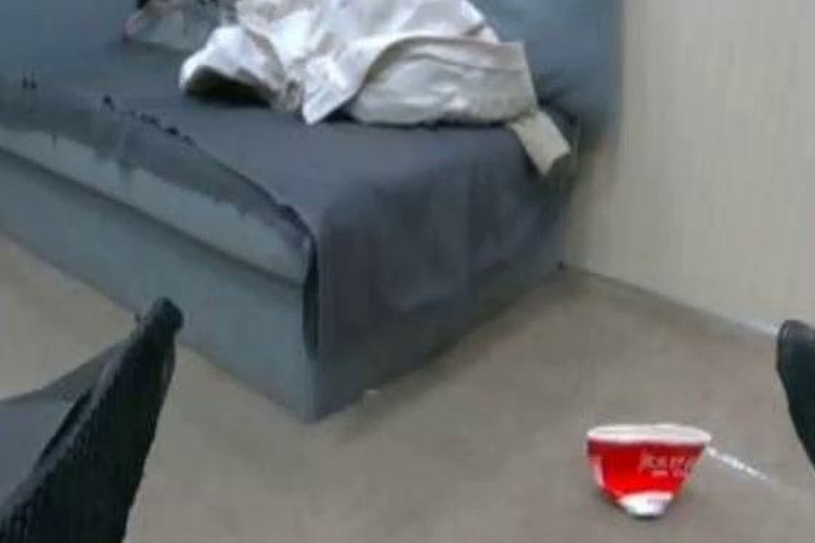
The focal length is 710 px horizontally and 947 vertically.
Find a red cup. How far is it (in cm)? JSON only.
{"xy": [644, 465], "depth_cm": 91.0}
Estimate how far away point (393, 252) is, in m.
1.035
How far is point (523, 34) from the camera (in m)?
1.333
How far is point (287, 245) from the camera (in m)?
0.956
